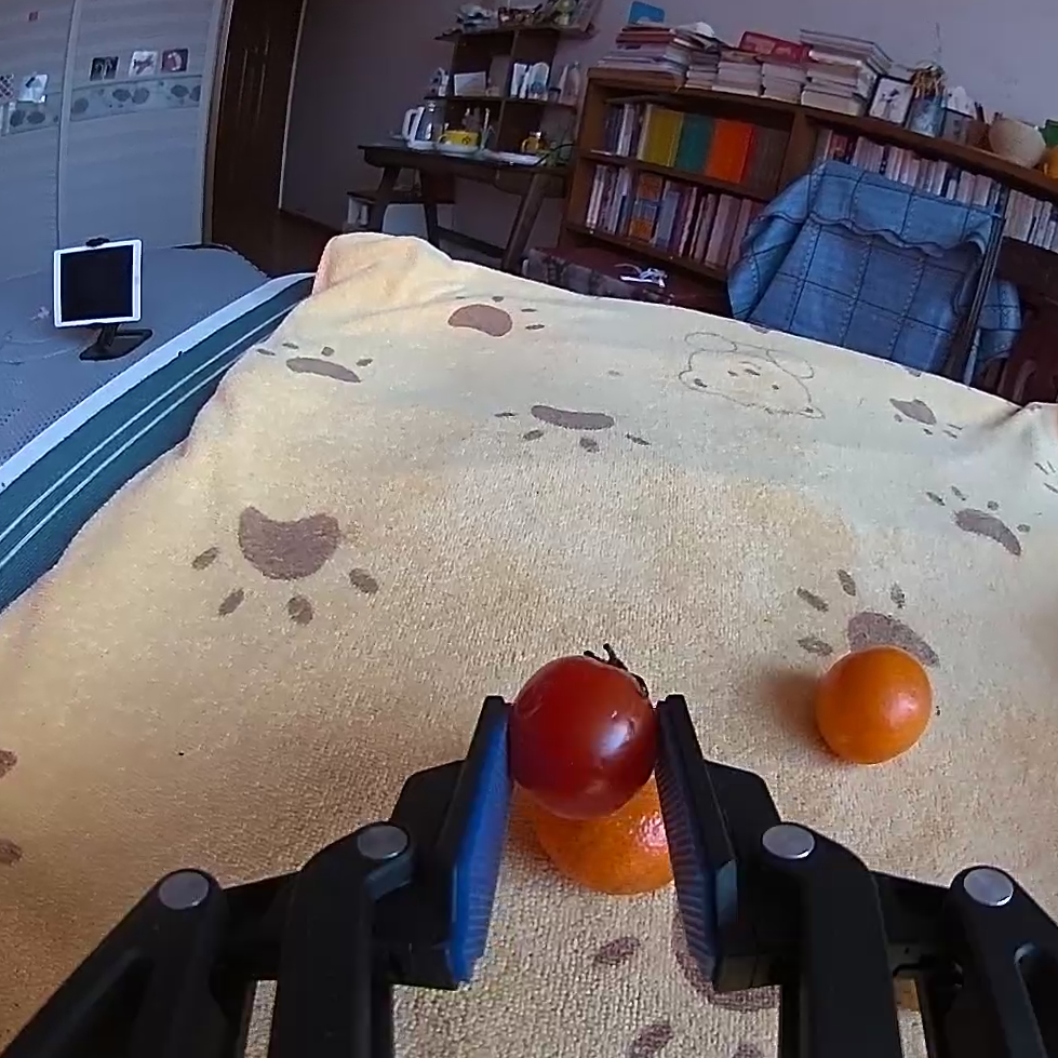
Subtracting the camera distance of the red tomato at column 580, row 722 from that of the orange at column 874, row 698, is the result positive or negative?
positive

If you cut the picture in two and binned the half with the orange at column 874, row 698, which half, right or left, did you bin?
right

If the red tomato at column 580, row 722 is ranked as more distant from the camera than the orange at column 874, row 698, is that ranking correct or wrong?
wrong

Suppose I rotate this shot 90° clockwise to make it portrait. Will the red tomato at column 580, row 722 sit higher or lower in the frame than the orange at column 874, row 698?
higher

